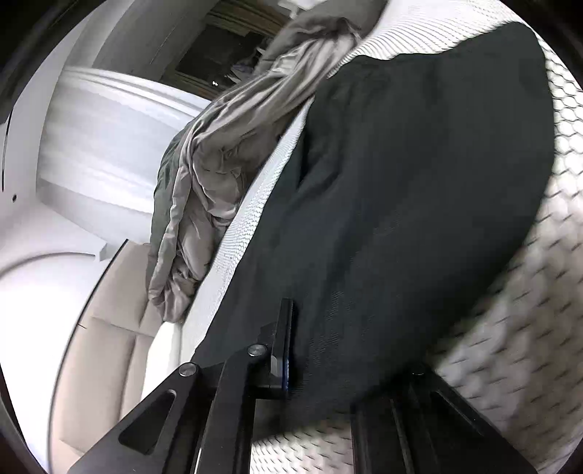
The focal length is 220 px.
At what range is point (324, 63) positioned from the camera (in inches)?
20.91

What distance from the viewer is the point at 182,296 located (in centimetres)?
81.1

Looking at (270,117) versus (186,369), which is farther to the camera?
(270,117)

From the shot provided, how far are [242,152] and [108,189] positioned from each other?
6.306 feet

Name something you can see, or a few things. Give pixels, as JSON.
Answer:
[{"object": "bed", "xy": [233, 233]}, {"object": "pants", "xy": [418, 204]}]

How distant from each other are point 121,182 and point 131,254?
0.728m

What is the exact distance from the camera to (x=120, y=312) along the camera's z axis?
3.737 ft

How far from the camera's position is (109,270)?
1.351m

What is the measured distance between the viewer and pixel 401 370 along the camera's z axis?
0.209ft

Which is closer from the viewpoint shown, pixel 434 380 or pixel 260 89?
pixel 434 380

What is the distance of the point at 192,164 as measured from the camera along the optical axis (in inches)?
23.20

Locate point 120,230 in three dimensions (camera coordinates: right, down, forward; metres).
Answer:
(-1.777, -0.187, 1.752)

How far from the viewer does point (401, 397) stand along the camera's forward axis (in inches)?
2.19

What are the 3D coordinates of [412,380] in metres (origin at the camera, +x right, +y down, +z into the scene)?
(0.040, 0.046, 0.061)

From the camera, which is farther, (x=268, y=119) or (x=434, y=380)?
(x=268, y=119)

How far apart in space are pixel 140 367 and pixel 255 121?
1.378 meters

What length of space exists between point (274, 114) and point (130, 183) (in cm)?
185.8

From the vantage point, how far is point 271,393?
0.068 metres
